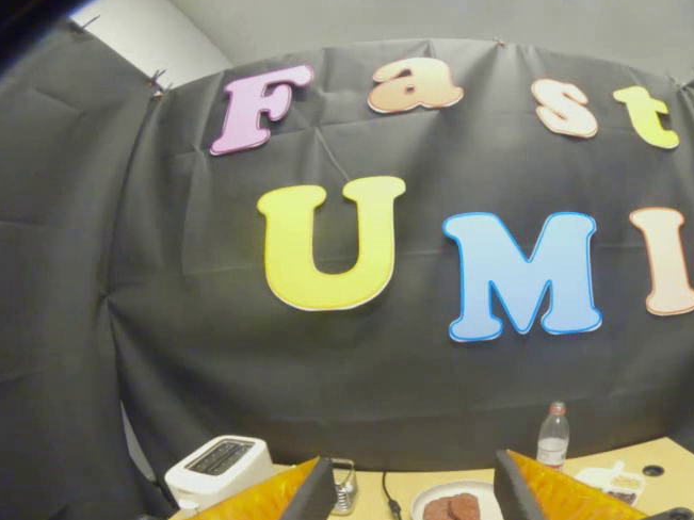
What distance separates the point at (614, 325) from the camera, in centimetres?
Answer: I'd say 58.6 centimetres.
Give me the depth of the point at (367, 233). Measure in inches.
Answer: The point at (367, 233) sits about 30.0 inches away.
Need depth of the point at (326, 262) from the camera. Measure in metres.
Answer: Estimated at 0.785 metres.
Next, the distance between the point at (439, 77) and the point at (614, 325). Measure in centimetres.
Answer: 88.1 centimetres or so.
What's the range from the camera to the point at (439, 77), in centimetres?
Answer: That's 82.7 centimetres.
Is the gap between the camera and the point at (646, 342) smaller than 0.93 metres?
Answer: yes
